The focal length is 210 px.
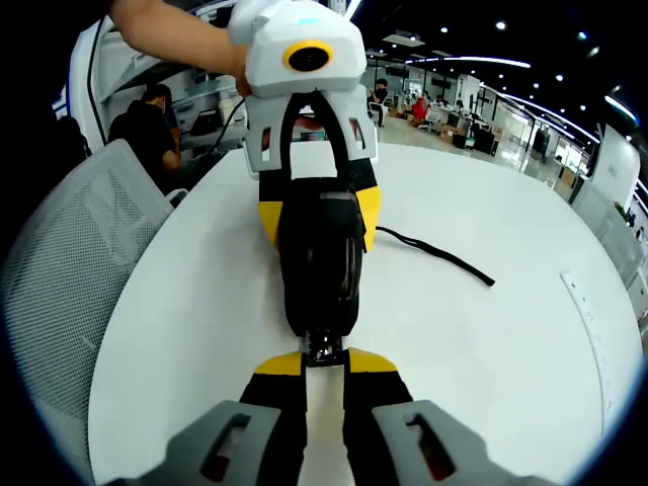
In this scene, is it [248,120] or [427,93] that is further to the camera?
[427,93]

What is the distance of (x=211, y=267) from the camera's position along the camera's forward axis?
0.606 feet

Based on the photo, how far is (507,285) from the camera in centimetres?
17.0

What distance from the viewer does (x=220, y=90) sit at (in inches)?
34.13

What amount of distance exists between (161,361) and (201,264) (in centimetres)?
10.5

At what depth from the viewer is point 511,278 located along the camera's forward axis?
0.577 ft

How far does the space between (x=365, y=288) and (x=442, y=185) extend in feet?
0.87

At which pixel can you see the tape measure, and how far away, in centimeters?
(320, 253), 10.4 centimeters

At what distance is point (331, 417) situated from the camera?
0.10 metres

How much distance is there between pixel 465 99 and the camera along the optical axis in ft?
10.88

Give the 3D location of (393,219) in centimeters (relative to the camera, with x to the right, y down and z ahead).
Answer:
(7.6, -3.7, 24.2)

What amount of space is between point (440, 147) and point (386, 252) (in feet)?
12.77

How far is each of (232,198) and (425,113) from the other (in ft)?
16.59

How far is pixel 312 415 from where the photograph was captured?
102 mm

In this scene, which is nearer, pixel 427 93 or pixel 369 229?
pixel 369 229

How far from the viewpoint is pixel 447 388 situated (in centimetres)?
10.9

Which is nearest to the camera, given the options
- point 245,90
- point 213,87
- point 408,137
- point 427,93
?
point 245,90

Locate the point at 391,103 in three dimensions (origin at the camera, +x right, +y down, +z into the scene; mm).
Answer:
(1584, -3716, 4341)
